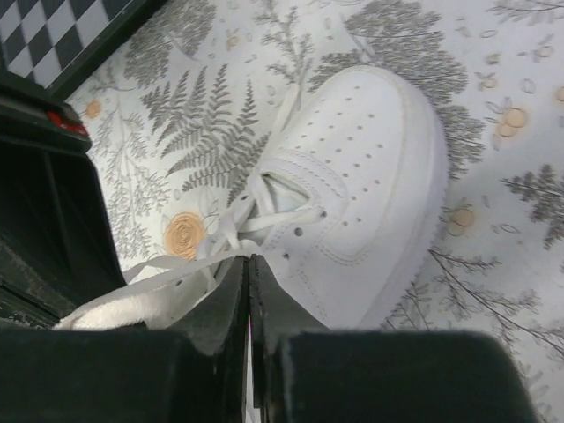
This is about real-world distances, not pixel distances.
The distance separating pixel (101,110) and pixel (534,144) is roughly 34.5 centimetres.
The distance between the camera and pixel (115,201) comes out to 33.2 centimetres.
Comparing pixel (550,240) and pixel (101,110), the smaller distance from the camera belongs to pixel (550,240).
